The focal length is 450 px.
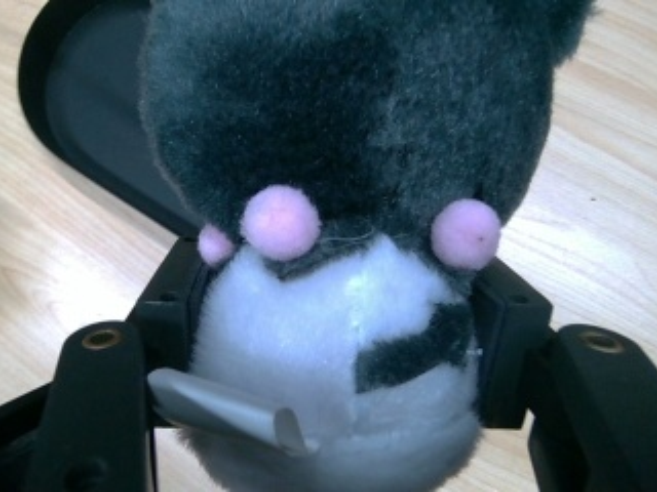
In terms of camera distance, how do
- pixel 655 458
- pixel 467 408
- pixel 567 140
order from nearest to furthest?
pixel 655 458 → pixel 467 408 → pixel 567 140

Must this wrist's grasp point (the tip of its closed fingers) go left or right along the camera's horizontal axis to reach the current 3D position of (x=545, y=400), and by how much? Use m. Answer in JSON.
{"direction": "right", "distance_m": 0.038}

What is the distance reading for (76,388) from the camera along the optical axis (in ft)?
0.190

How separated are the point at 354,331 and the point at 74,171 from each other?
31.0 centimetres

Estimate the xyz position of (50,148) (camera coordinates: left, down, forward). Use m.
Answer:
(0.194, -0.068, 0.292)

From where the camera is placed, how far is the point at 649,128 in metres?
0.303

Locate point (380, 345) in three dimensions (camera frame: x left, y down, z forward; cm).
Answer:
(-0.8, 1.6, 7.2)

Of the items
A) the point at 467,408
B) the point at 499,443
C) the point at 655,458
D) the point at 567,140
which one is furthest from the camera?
the point at 567,140

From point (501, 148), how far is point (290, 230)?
0.115ft

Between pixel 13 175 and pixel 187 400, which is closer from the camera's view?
pixel 187 400

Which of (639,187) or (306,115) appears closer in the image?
(306,115)

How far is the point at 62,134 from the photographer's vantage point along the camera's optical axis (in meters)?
0.309

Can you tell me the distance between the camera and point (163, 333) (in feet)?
0.248

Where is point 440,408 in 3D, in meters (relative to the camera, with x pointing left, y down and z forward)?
(-0.019, 0.028, 0.077)

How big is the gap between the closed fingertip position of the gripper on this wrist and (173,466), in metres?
0.239

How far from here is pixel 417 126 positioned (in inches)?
2.61

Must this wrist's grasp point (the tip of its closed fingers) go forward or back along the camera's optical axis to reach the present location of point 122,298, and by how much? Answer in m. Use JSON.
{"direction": "forward", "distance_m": 0.183}

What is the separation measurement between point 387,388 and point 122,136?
0.987ft

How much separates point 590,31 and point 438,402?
1.080ft

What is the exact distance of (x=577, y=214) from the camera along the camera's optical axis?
0.972 feet

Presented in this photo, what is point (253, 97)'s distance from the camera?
64 mm

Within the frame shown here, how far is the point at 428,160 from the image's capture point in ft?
0.226

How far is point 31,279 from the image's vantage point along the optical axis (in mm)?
298

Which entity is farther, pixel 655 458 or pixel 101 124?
pixel 101 124

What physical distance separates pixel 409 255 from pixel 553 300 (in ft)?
0.823

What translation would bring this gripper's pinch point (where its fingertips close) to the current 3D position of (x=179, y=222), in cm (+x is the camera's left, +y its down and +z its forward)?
(10.1, -2.5, 18.6)
